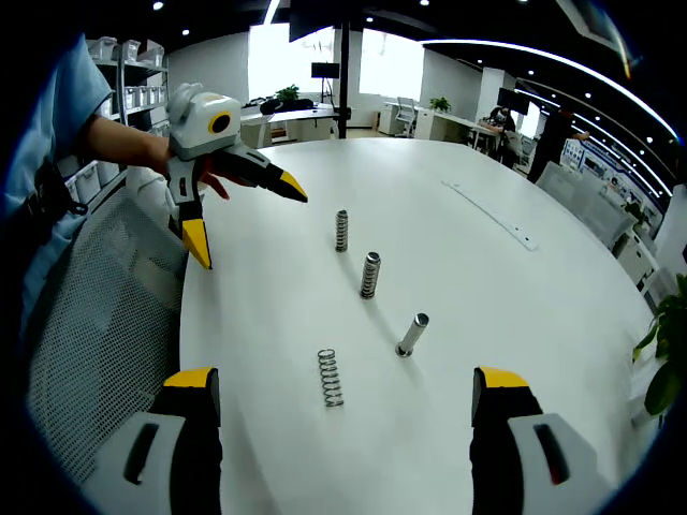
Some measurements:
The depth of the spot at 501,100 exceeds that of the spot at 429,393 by 201.7 centimeters.
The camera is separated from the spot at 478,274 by 28.4 centimeters.
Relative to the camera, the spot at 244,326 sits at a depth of 21.3 centimeters.
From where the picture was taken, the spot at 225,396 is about 15.8 centimeters away.
